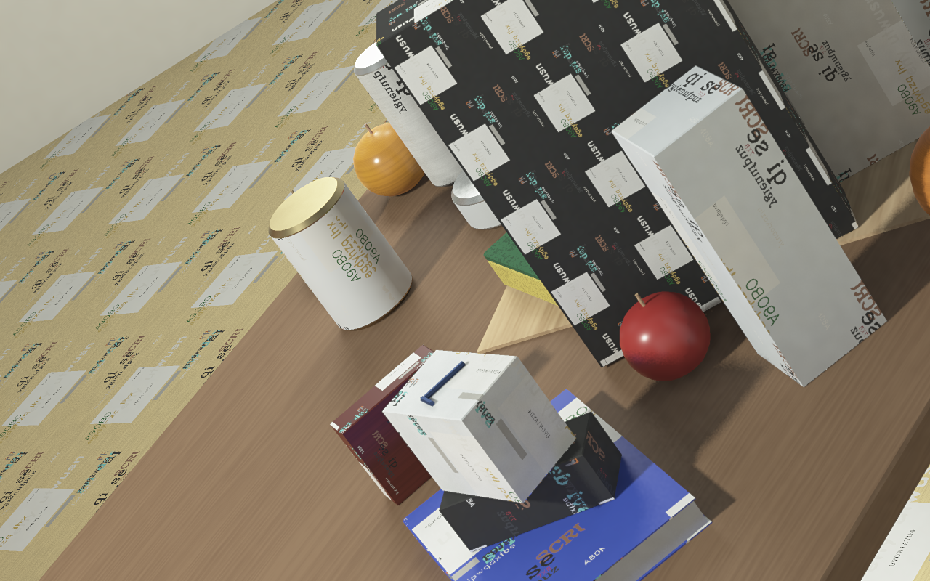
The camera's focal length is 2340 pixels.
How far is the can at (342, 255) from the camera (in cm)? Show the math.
True size ≈ 12.6 cm
Opposite edges: (295, 192), (387, 316)
Apparent size = √((387 − 295)² + (316 − 192)²) = 154 px
Distance = focal length × true size ÷ apparent size = 2340 × 12.6 ÷ 154 = 191.5 cm
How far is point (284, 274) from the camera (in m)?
3.961
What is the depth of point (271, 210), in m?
4.224
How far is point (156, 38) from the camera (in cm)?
520.6
